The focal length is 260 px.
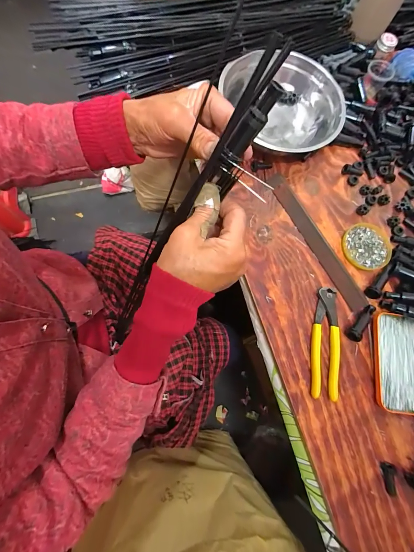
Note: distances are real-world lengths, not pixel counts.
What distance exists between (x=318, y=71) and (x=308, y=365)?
523mm

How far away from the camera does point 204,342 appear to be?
58.6 cm

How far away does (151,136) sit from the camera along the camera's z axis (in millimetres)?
266

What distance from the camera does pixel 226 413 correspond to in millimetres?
1069

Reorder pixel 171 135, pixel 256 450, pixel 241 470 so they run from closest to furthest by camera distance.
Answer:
pixel 171 135
pixel 241 470
pixel 256 450

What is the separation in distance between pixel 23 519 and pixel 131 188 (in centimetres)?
121.4

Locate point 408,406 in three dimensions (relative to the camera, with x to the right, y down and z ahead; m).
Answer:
(0.299, 0.194, 0.392)

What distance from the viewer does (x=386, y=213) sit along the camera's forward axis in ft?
1.609

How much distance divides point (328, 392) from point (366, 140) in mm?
481

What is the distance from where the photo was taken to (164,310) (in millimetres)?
230

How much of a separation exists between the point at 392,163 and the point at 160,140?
0.489 metres

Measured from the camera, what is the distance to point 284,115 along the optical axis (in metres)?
0.522

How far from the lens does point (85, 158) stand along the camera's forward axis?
1.027 feet

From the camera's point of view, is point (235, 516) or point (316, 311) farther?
point (235, 516)

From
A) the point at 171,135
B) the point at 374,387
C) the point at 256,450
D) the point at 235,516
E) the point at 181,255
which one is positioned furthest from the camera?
the point at 256,450

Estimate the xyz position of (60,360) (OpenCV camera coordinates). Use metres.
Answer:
(-0.161, 0.094, 0.291)

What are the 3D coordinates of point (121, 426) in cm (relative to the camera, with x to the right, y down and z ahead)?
(-8.1, 14.2, 24.9)

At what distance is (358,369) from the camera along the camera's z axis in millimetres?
412

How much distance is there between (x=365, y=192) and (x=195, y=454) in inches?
34.46

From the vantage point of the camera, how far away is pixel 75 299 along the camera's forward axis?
416 mm

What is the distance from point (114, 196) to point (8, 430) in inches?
47.40

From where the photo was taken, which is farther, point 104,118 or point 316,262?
point 316,262

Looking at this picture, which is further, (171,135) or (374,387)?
(374,387)
